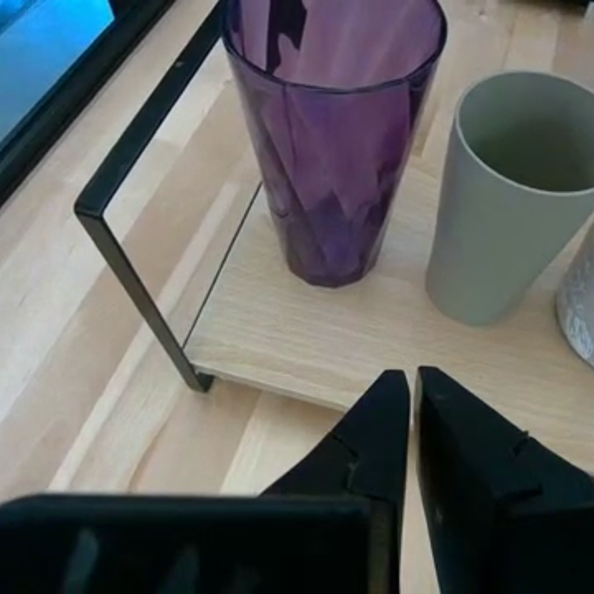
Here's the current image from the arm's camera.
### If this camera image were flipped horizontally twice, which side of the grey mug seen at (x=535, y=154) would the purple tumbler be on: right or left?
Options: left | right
left

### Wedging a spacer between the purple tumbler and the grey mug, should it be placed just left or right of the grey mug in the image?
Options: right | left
left

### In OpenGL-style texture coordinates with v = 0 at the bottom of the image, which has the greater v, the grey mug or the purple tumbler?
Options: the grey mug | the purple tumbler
the purple tumbler

